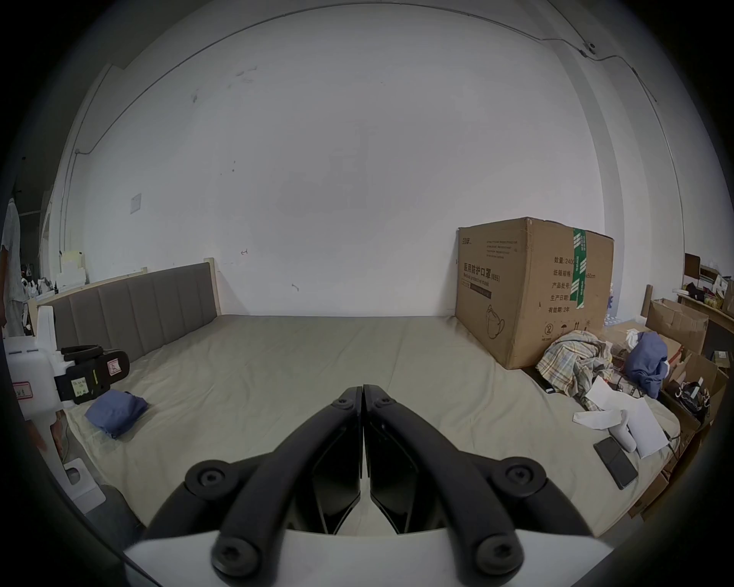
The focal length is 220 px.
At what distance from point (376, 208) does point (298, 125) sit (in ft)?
2.339

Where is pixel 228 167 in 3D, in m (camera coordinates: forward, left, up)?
(1.055, 0.895, 0.817)

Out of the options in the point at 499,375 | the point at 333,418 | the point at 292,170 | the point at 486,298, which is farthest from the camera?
the point at 292,170

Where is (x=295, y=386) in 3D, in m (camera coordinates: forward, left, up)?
(0.567, 0.205, -0.264)

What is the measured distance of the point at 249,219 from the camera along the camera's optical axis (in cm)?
112.8

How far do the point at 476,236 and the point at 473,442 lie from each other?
2.671 feet

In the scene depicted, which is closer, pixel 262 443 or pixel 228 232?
pixel 262 443

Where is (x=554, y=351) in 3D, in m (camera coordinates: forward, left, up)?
(0.499, -0.586, -0.180)

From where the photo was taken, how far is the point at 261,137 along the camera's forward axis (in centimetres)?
100.5

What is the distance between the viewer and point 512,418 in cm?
39.0

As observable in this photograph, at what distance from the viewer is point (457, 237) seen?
1.085 metres

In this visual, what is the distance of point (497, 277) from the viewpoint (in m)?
0.709

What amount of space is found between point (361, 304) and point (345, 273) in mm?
192

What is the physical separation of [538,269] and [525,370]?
0.334m

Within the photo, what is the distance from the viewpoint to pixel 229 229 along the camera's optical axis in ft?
3.762

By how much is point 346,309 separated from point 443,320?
0.530m

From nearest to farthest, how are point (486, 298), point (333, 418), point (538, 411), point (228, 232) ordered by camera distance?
point (333, 418) < point (538, 411) < point (486, 298) < point (228, 232)

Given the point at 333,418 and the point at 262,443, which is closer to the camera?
the point at 333,418

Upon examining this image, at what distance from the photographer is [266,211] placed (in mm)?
1113

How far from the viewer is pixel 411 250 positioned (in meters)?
1.120

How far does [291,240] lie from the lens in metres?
1.145

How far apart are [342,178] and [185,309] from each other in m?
1.117

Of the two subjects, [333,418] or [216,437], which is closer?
[333,418]
